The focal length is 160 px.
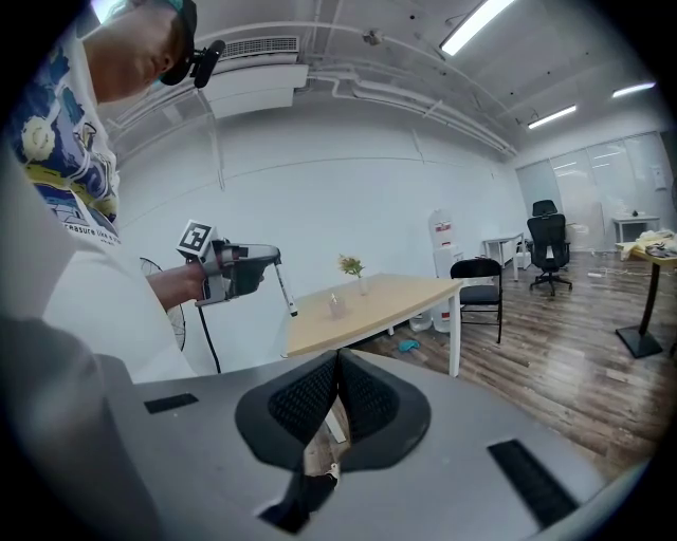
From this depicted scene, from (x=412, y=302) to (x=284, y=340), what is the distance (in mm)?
1314

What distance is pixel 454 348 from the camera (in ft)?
2.87

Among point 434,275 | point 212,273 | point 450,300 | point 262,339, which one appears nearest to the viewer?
point 212,273

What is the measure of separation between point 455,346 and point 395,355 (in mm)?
648

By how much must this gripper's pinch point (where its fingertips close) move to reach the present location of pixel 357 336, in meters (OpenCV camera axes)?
(0.081, 0.213, 0.529)

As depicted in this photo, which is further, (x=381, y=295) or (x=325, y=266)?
(x=325, y=266)

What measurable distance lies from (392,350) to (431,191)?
215.3cm

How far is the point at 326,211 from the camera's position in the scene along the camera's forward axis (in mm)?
1586

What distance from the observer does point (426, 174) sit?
196.2 cm

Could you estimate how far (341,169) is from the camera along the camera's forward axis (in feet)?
5.32

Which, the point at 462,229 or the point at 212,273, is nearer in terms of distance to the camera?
the point at 212,273

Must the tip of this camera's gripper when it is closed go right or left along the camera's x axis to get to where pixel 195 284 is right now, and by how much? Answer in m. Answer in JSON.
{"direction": "left", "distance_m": 0.253}

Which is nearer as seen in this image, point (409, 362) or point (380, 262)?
point (409, 362)

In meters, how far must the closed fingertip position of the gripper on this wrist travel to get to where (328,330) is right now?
0.61

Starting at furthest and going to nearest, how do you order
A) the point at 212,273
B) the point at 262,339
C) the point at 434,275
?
the point at 434,275
the point at 262,339
the point at 212,273

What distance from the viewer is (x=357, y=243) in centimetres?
168.3

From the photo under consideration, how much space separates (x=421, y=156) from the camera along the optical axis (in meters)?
1.94

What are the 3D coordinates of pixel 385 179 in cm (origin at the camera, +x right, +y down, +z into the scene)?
(57.3, -115.1, 177.2)

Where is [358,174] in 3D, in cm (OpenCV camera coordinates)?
(21.9, -112.6, 167.5)

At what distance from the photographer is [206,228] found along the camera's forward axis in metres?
0.23

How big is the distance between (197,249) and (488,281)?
3.09m

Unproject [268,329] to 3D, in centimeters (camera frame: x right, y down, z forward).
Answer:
(-69.9, 56.1, 145.9)

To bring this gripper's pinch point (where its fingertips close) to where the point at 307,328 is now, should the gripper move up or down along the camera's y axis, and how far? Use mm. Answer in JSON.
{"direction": "down", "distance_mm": 222}

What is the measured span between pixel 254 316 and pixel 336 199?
4.782 ft

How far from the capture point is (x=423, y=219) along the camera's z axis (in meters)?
1.93

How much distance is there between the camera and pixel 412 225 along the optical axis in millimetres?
1881

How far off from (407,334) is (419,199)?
5.685 ft
